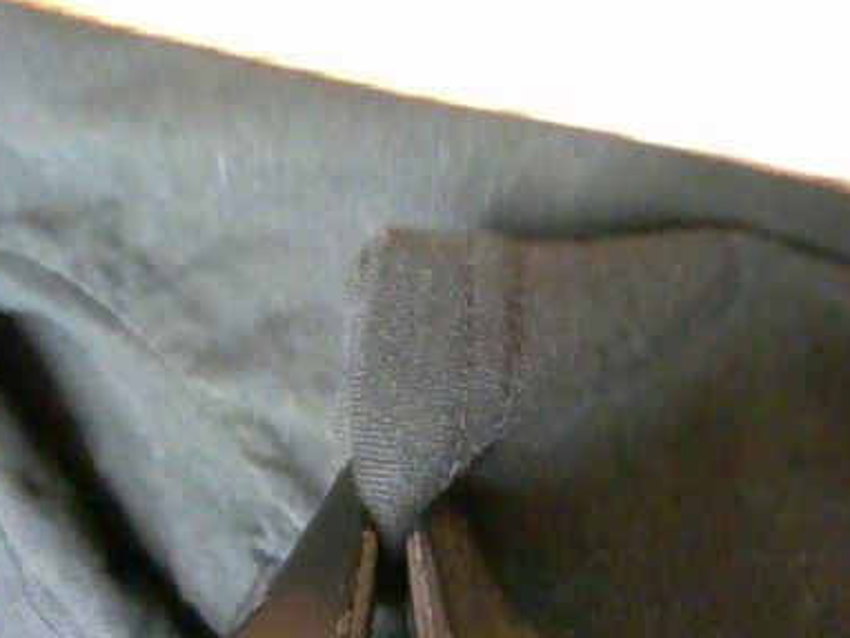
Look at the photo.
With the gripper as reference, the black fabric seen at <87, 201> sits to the left.
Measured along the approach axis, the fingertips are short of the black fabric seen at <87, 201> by 11.0 cm.
